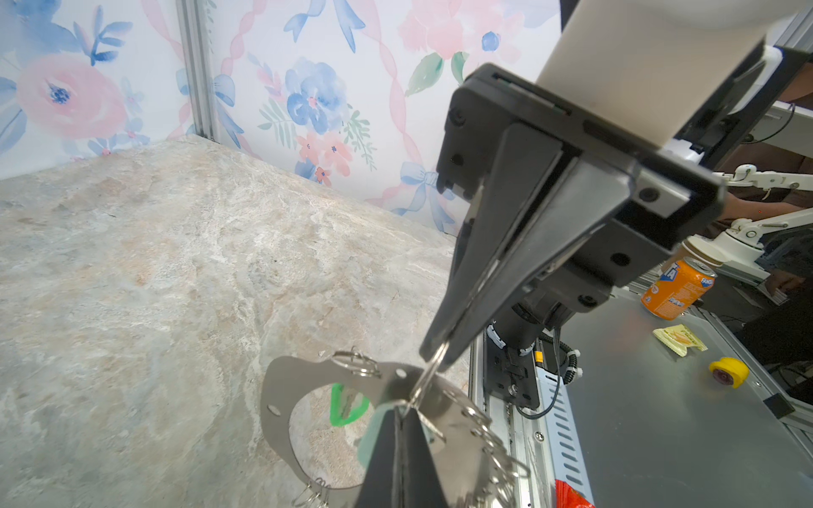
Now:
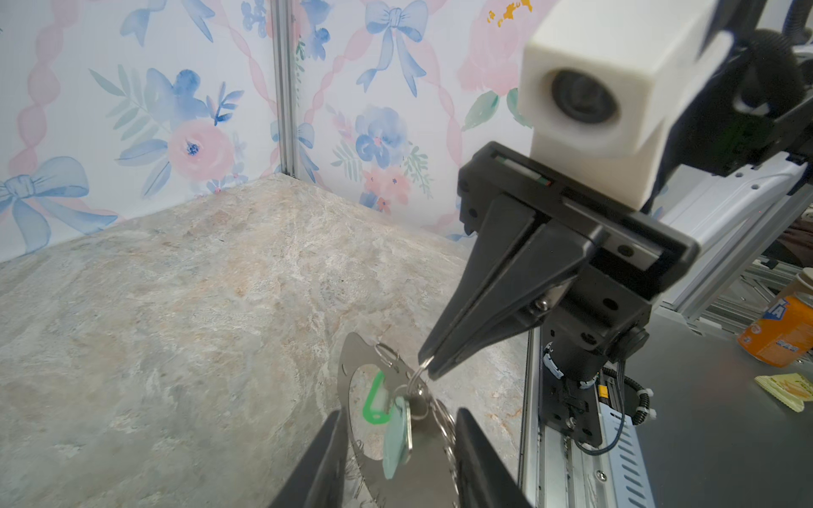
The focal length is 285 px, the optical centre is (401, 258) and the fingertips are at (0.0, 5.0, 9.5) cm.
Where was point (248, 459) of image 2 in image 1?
[155, 485]
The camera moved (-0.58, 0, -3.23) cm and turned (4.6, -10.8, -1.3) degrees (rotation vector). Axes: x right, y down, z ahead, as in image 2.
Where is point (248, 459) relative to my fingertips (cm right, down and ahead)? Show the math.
Same point in image 1: (155, 485)
Lens distortion: small
With the camera's turn undone = (155, 485) rotated by (-4.6, 10.8, 1.3) degrees = (220, 486)
Disparity in x = 220 - 248 = -28 px
Pixels from centre = 220 - 401 = -181 px
Depth = (focal length * move right - pixels from centre * move ahead) / disparity = (285 * (-0.58) - (-181) * (-3.23)) / (-28) = (-165.3 - 584.63) / (-28) = -749.93 / (-28) = 26.8 cm
Right of the camera: about -14.4 cm
Down from the camera: about 17.8 cm
From the fingertips = (right, down, depth) - fingertips = (-14.4, 17.8, 26.8) - (0.0, 5.0, 9.5) = (-14.4, 12.8, 17.3) cm
If I closed now, would that point be between the fingertips? no
